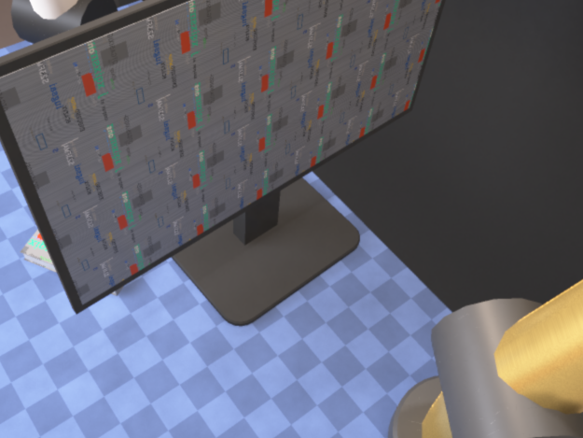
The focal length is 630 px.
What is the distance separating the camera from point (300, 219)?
84.3 centimetres

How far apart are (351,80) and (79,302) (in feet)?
1.22

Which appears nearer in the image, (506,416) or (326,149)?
(506,416)

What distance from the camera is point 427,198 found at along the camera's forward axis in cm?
128.4

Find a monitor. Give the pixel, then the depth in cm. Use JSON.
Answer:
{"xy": [203, 136], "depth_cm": 58.5}

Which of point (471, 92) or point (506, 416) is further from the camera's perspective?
point (471, 92)

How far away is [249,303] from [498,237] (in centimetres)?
60.0

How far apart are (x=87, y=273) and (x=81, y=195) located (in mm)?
108

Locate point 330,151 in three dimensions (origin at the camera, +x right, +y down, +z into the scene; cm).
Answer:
(4.9, -8.3, 77.6)

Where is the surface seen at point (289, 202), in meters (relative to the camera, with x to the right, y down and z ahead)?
(-0.002, -0.023, 0.859)

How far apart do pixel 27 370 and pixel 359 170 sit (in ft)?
3.00

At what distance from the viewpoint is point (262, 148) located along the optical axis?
0.67 metres

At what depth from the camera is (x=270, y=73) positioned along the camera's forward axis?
590 mm

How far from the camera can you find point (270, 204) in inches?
30.87

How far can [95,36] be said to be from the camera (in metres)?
0.43

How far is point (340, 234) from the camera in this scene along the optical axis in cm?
83.2

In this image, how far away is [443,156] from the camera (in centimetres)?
118.4

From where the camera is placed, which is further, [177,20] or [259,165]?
[259,165]
